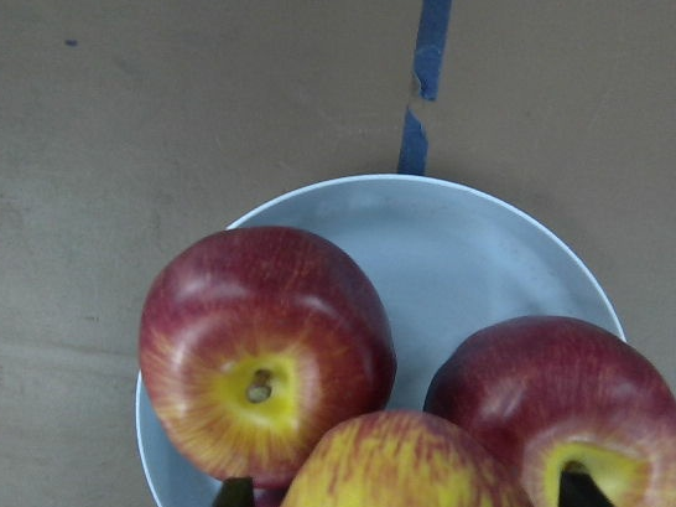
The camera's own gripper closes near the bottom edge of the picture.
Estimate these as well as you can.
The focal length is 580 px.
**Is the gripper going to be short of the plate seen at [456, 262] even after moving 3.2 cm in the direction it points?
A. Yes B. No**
A

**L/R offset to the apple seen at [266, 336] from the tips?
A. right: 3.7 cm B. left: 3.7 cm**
B

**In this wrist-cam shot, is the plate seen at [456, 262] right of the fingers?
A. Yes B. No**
A

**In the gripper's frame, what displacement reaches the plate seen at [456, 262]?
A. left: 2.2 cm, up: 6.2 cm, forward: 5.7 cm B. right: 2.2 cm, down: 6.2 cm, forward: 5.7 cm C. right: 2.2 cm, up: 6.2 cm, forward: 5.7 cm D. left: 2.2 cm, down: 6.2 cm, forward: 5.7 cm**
C

